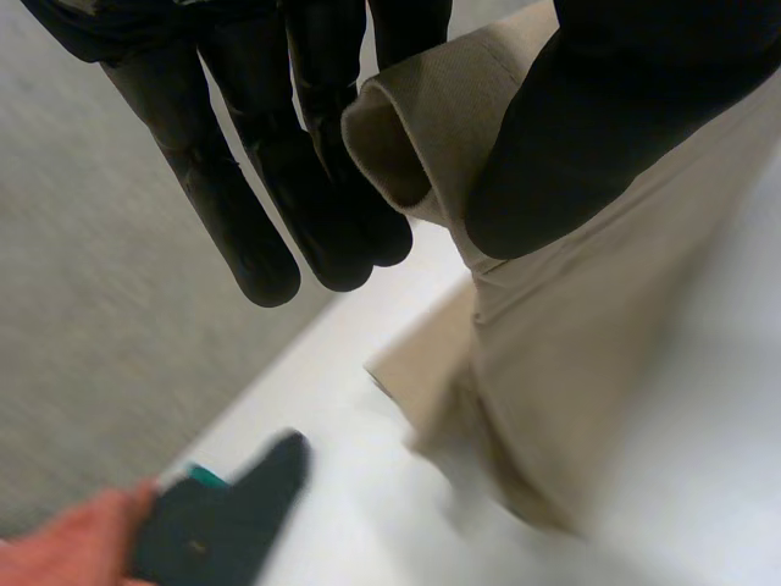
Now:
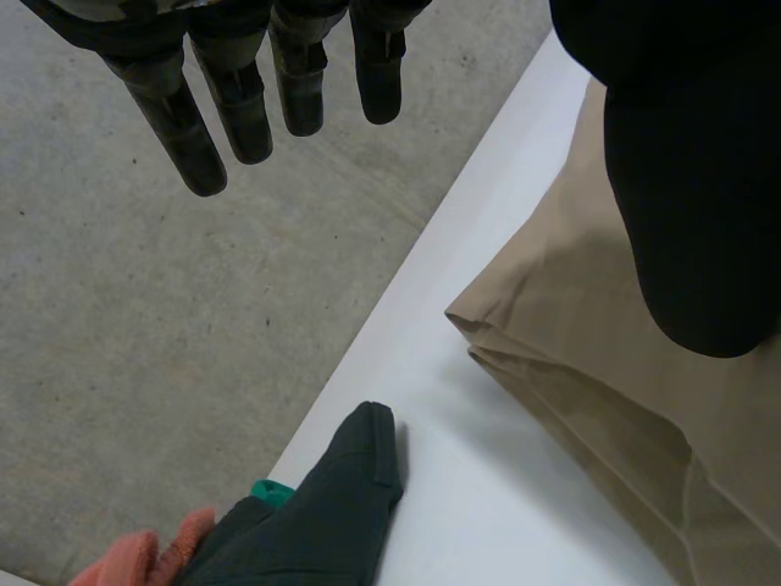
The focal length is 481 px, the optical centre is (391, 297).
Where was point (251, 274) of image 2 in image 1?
[204, 298]
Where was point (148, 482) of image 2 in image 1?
[80, 447]
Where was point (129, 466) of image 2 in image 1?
[68, 432]
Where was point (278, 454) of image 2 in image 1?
[192, 440]
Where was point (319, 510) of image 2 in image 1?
[254, 489]
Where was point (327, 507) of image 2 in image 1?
[259, 488]
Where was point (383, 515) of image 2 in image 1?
[290, 497]
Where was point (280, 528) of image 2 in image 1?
[227, 496]
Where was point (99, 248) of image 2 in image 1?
[85, 255]
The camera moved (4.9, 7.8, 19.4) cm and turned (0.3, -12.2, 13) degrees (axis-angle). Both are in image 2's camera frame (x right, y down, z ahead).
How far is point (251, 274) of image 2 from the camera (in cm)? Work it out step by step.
Match in image 1: (204, 298)
Lens distortion: small
Without the rotation = (204, 298) rotated by (-0.3, 12.2, -13) degrees = (319, 329)
Parallax in x = 319 - 251 = 68 px
Pixels from centre = 319 - 391 = -72 px
Depth = (focal length * move right - pixels from centre * move ahead) / parallax = (481 * 4.9 - (-72) * 19.4) / 68 = (2356.9 - (-1396.8)) / 68 = 3753.7 / 68 = 55.2 cm
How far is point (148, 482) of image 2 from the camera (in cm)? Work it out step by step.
Match in image 1: (80, 447)
Lens distortion: small
Without the rotation = (80, 447) rotated by (-0.3, 12.2, -13) degrees = (245, 484)
Parallax in x = 245 - 148 = 97 px
Pixels from centre = 245 - 391 = -146 px
Depth = (focal length * move right - pixels from centre * move ahead) / parallax = (481 * 4.9 - (-146) * 19.4) / 97 = (2356.9 - (-2832.4)) / 97 = 5189.3 / 97 = 53.5 cm
